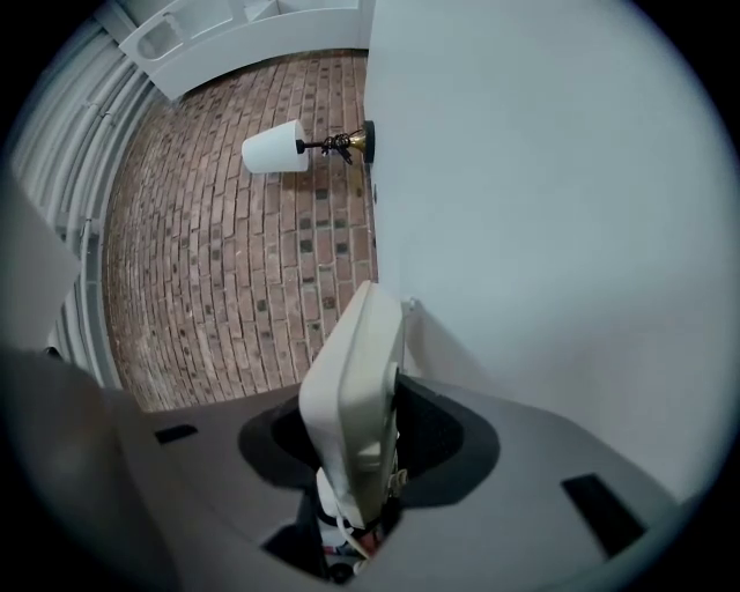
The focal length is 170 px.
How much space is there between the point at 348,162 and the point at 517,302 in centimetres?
60.1

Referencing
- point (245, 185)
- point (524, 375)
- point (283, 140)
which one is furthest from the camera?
point (245, 185)

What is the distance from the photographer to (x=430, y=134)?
138mm

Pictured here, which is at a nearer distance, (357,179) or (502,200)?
(502,200)

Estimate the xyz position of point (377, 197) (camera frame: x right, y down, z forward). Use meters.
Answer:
(0.021, -0.266, 0.445)

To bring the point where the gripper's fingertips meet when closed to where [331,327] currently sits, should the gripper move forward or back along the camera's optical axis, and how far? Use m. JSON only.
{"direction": "forward", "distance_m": 0.456}

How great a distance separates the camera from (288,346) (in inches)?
21.77

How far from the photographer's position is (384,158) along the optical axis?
325mm

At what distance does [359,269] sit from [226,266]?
18.62 inches

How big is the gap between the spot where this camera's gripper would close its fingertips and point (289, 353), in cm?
54.4

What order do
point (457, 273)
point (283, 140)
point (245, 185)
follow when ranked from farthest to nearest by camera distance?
1. point (245, 185)
2. point (283, 140)
3. point (457, 273)

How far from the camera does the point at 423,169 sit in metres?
0.171

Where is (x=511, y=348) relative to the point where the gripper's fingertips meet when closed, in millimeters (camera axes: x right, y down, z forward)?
(91, -21, -22)

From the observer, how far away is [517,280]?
0.080 m

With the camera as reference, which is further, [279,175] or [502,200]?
[279,175]

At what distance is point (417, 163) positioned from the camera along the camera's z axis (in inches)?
7.15

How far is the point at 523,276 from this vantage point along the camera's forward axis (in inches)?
2.96

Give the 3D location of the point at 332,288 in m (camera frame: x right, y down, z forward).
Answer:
(-0.120, -0.018, 0.554)

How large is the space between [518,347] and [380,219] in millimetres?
429

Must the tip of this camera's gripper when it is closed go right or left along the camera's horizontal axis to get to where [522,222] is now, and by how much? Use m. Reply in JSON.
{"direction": "right", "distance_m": 0.086}

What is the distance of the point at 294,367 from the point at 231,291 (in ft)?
1.127

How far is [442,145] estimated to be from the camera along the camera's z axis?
12.5cm

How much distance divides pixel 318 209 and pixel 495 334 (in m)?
0.585

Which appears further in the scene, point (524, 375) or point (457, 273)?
point (457, 273)

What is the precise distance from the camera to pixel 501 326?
94 millimetres

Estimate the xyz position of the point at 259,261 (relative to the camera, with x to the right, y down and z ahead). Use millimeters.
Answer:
(-367, -107, 524)
